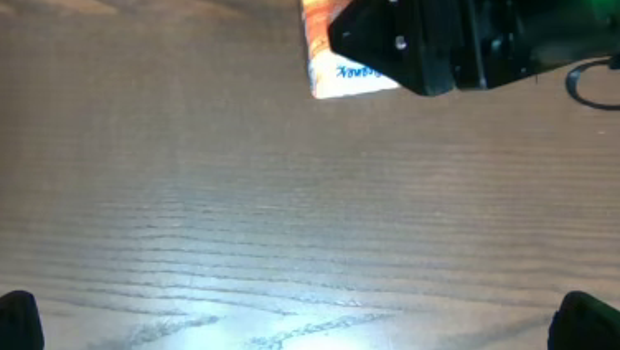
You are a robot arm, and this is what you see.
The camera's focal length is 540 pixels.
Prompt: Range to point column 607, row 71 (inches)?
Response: Point column 607, row 71 is at a depth of 13.2 inches.

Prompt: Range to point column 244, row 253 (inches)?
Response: Point column 244, row 253 is at a depth of 12.9 inches.

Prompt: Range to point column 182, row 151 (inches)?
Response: Point column 182, row 151 is at a depth of 12.6 inches.

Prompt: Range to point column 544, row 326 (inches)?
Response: Point column 544, row 326 is at a depth of 13.7 inches.

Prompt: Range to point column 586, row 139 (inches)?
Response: Point column 586, row 139 is at a depth of 13.3 inches.

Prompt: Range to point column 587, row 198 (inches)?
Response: Point column 587, row 198 is at a depth of 13.4 inches.

